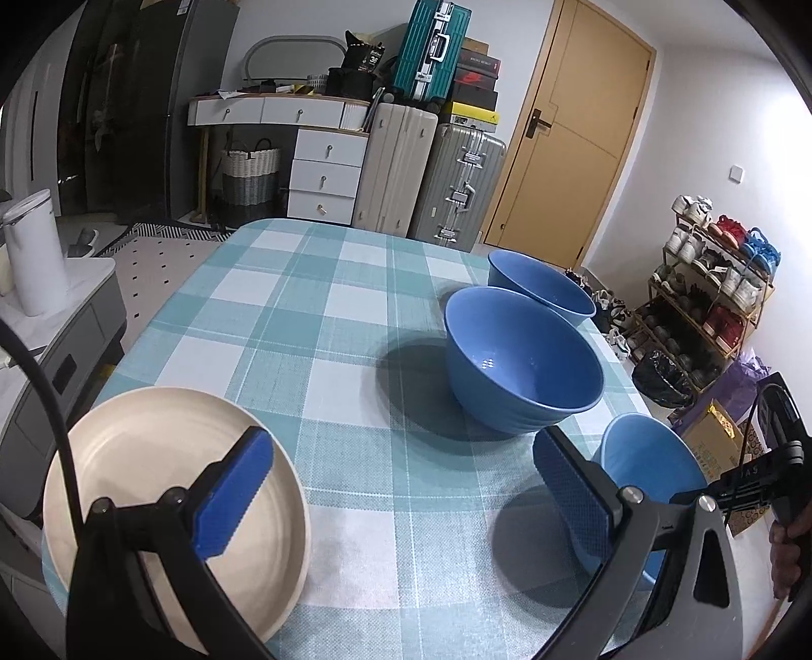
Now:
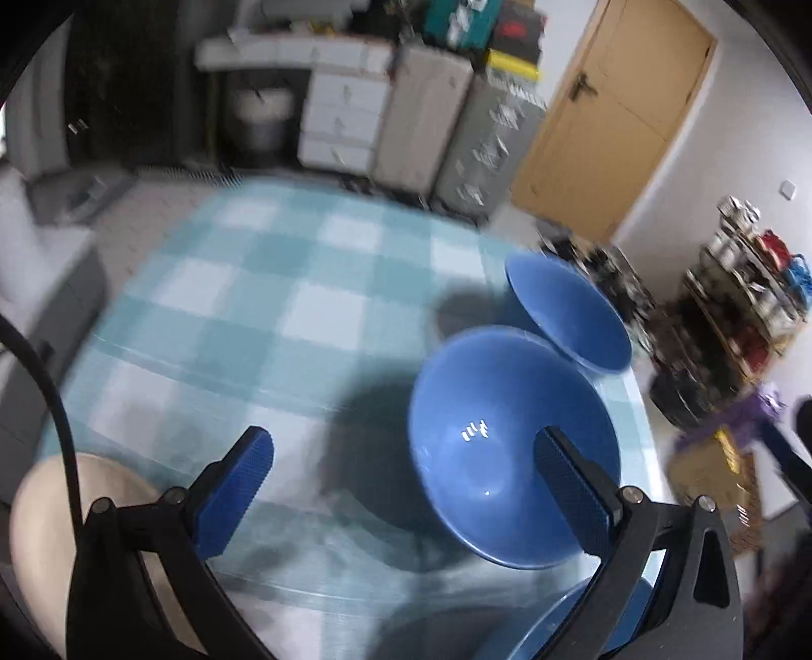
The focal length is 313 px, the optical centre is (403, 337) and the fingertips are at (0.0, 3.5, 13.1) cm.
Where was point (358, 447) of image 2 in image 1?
[401, 383]
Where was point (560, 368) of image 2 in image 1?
[546, 314]
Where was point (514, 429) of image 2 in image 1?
[517, 365]
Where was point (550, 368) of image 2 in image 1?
[538, 314]
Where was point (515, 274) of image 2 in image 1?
[498, 260]
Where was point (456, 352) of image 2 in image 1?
[466, 298]
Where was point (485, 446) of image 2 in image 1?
[498, 375]
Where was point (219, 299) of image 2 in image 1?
[265, 294]
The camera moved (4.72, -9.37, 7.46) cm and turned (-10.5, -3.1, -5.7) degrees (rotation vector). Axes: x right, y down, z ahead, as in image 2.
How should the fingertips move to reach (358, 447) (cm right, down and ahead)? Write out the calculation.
In image 1: (401, 383)
Lens distortion: small
With the camera's turn undone = (401, 383) rotated by (10.5, 3.1, 5.7) degrees = (416, 326)
Shift in y = 326 − 447 = -121 px
Pixels from centre = 326 − 337 = -11 px
Depth = (focal length × move down − pixels from centre × move ahead) ÷ shift = (313 × (-9.37) − (-11) × 7.46) ÷ (-121) = (-2932.81 − (-82.06)) ÷ (-121) = -2850.75 ÷ (-121) = 23.6 cm
Right of the camera ≈ -3.6 cm
Down from the camera ≈ 8.8 cm
Offset = (right, down, depth) − fingertips = (-3.6, 8.8, 23.6) − (0.0, 3.5, 13.1) = (-3.6, 5.3, 10.5) cm
Would the fingertips close on that exact spot? no
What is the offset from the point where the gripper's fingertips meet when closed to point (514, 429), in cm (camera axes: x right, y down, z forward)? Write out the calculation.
In image 1: (517, 365)
Lens distortion: small
With the camera's turn undone = (517, 365) rotated by (10.5, 3.1, 5.7) degrees = (536, 320)
Shift in y = 320 − 429 = -109 px
Pixels from centre = 320 − 337 = -17 px
Depth = (focal length × move down − pixels from centre × move ahead) ÷ shift = (313 × (-9.37) − (-17) × 7.46) ÷ (-109) = (-2932.81 − (-126.82)) ÷ (-109) = -2805.99 ÷ (-109) = 25.7 cm
Right of the camera ≈ 9.9 cm
Down from the camera ≈ 8.2 cm
Offset = (right, down, depth) − fingertips = (9.9, 8.2, 25.7) − (0.0, 3.5, 13.1) = (9.9, 4.7, 12.6) cm
Would the fingertips close on that exact spot? no
